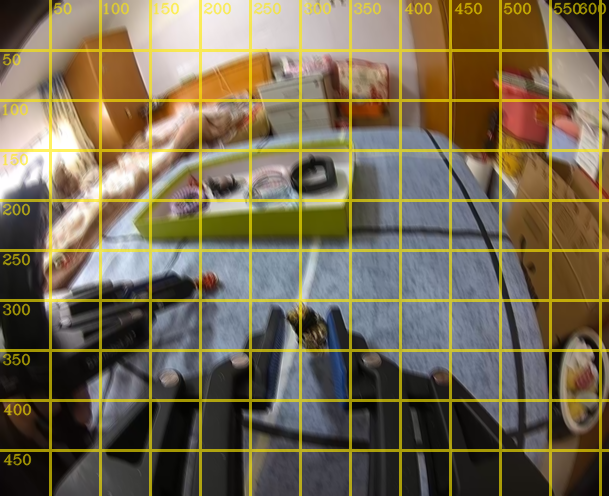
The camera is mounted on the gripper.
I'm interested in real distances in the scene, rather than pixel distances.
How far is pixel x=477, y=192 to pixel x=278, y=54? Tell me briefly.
180.7 centimeters or so.

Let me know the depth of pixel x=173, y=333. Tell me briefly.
Close to 16.3 centimeters.

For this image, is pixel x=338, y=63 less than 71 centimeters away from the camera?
No

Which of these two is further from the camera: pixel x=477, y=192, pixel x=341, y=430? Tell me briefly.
Pixel x=477, y=192 is farther.

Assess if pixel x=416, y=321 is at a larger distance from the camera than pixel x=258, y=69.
No

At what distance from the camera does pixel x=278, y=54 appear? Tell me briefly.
Maybe 125.3 centimeters.

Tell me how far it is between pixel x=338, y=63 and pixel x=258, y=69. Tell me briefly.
Roughly 58.5 centimeters.

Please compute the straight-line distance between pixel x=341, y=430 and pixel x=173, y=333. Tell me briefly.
Around 14.4 centimeters.

